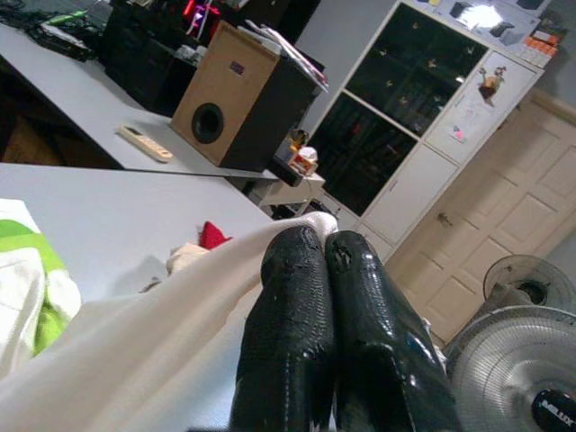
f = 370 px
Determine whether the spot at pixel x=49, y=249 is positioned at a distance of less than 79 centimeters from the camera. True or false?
True
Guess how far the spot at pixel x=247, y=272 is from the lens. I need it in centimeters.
Somewhere near 11.8 centimeters.
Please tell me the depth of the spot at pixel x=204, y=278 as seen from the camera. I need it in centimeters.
The spot at pixel x=204, y=278 sits about 12.3 centimeters away.
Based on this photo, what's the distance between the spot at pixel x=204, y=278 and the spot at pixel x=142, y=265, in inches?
Roughly 16.3 inches.
